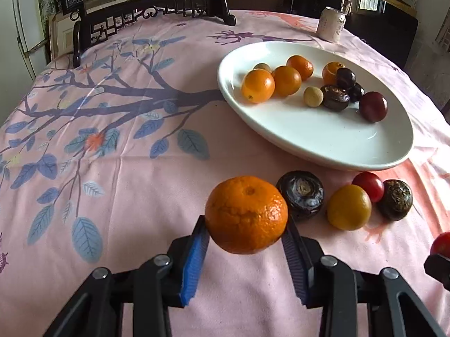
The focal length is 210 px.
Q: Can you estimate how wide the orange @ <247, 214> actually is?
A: 0.042 m
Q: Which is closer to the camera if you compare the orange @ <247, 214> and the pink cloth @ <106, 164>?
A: the orange
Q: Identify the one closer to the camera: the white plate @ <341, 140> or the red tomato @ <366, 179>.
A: the red tomato
